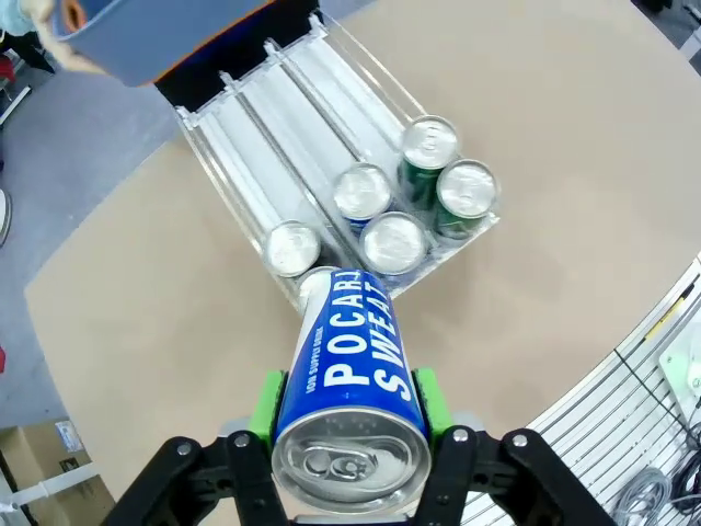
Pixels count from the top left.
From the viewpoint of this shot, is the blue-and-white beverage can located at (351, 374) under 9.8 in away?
yes
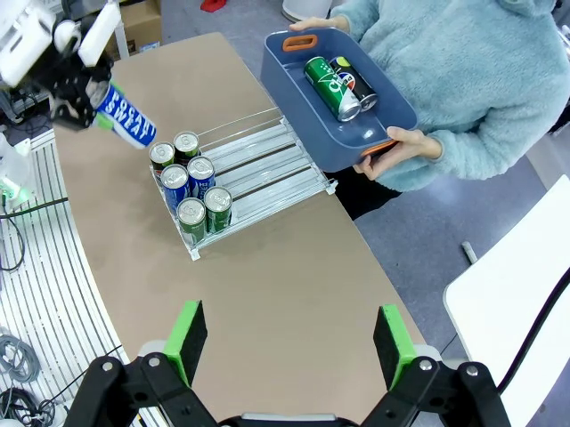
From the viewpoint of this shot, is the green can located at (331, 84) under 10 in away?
no
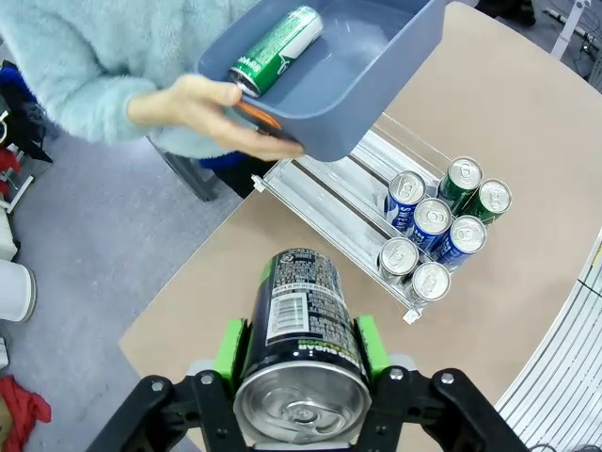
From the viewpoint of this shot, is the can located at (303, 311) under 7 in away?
yes
